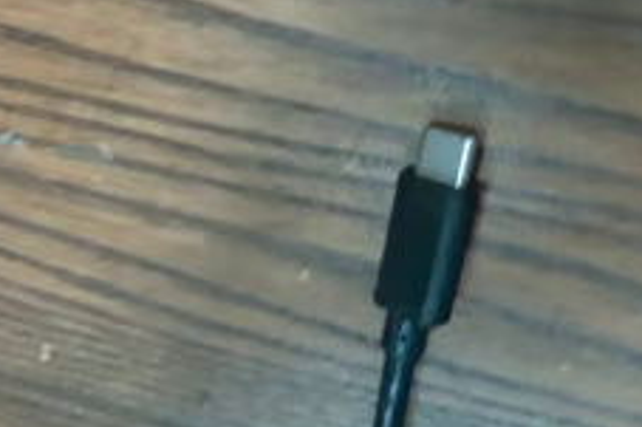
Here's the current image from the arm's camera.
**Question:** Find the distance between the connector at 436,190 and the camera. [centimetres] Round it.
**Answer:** Approximately 13 cm.

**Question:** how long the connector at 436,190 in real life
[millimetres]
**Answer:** Approximately 28 mm.

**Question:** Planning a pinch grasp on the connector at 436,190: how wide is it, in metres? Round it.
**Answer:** Approximately 0.01 m.

